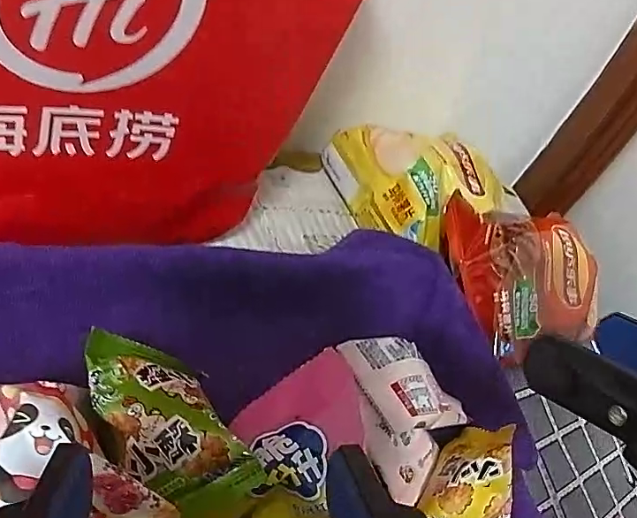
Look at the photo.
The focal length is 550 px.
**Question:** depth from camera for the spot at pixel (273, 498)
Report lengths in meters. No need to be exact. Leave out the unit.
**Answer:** 0.19

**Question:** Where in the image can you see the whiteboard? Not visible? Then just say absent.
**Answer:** absent

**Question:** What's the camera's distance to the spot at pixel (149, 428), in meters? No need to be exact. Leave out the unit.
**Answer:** 0.18

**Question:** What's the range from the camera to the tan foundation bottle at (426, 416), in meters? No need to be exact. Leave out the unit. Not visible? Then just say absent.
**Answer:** absent

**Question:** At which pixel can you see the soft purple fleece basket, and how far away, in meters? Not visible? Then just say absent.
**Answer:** (42, 288), 0.23 m

